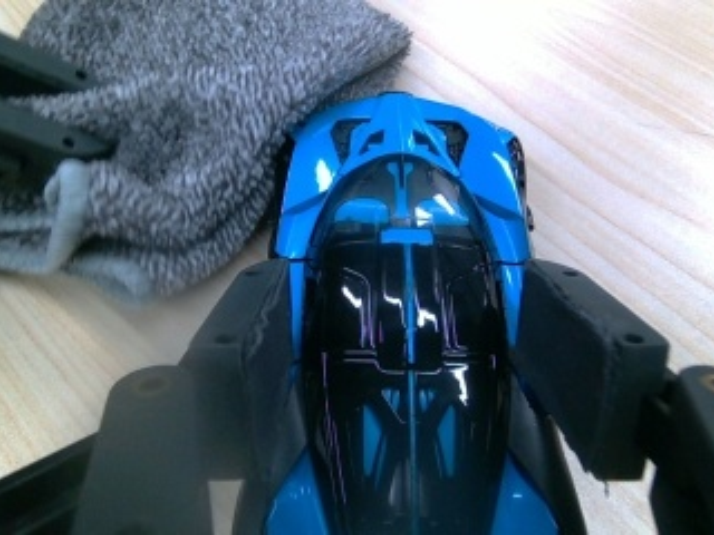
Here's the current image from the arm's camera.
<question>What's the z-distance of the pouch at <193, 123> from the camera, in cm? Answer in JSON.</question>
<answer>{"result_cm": 12.8}</answer>
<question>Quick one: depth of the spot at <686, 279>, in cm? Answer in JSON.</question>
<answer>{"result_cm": 13.8}</answer>
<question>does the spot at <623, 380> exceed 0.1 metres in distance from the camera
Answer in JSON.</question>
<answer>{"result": false}</answer>
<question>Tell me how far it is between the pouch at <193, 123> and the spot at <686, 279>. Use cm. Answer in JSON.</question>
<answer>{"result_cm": 14.5}</answer>
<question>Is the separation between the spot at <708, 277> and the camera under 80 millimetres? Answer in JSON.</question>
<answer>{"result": false}</answer>
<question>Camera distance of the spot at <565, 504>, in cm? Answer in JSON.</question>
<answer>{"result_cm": 8.7}</answer>
